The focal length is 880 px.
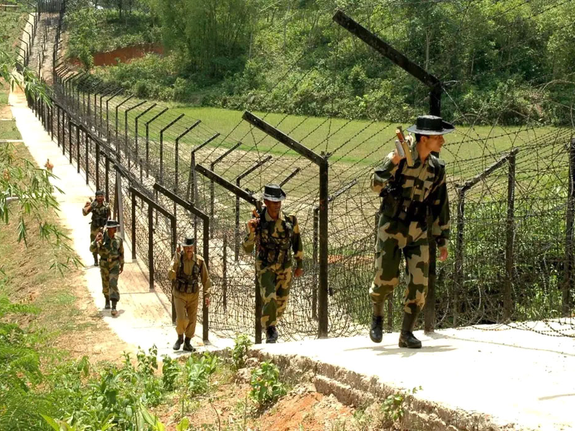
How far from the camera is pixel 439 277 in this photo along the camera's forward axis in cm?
840

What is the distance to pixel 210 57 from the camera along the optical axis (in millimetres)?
54107

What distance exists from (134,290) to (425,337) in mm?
7956

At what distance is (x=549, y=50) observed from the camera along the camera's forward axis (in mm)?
19718

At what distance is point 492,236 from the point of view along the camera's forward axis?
8846 millimetres

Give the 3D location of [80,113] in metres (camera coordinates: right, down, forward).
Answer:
(-7.66, -3.79, 32.58)

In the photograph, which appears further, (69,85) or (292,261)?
(69,85)

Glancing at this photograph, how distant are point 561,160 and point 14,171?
4.77 metres

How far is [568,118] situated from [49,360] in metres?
5.96

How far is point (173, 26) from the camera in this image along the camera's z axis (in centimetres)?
5730

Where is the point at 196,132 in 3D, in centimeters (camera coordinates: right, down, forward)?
(-336, -304, 3238)

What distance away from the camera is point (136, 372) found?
7.17 metres

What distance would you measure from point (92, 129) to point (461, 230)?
24798 millimetres

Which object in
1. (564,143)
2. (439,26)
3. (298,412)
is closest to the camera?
(298,412)

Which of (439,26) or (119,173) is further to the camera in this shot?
(439,26)

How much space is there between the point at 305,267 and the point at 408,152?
4.67m

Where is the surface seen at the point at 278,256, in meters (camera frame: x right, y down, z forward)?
(-0.08, 0.36, 7.79)

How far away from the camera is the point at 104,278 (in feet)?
39.8

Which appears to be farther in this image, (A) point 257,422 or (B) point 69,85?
(B) point 69,85

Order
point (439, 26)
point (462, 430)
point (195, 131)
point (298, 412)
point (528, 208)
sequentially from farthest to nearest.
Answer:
point (195, 131) > point (439, 26) > point (528, 208) > point (298, 412) > point (462, 430)

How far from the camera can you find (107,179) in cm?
1732

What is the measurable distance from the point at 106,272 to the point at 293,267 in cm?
473

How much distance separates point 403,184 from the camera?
5.68 meters
